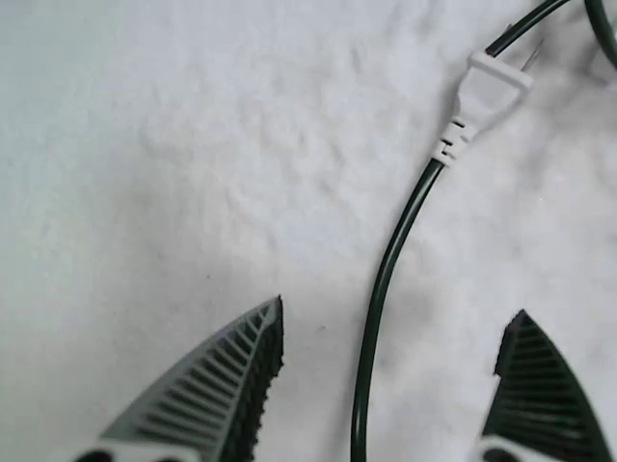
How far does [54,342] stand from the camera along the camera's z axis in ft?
0.606

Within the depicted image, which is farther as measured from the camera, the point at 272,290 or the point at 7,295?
the point at 7,295

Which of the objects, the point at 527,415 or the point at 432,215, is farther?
the point at 432,215

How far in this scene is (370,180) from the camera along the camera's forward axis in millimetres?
161

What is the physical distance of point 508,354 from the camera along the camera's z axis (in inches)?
3.96

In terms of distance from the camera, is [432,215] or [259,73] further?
[259,73]

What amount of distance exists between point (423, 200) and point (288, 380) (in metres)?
0.080

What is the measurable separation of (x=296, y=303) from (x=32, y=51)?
184 millimetres

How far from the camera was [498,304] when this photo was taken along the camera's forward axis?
5.62 inches

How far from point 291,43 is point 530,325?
137mm

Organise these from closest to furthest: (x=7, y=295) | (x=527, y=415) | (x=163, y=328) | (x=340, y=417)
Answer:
1. (x=527, y=415)
2. (x=340, y=417)
3. (x=163, y=328)
4. (x=7, y=295)

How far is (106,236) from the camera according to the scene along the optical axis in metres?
0.186

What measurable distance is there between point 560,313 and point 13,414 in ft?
0.712

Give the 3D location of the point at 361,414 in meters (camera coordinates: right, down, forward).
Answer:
(0.017, 0.060, 0.145)

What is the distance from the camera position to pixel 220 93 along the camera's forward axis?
183mm

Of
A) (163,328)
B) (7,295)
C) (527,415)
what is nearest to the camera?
(527,415)

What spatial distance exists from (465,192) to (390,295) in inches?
1.73

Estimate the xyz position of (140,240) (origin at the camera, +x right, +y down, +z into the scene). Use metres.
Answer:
(-0.070, 0.003, 0.182)

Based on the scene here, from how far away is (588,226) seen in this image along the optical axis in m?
0.140

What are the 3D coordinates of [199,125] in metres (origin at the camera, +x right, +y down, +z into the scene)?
(-0.046, -0.045, 0.183)

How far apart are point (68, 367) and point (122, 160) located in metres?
0.090

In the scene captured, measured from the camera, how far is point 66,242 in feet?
0.628

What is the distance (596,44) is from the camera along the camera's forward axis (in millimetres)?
148
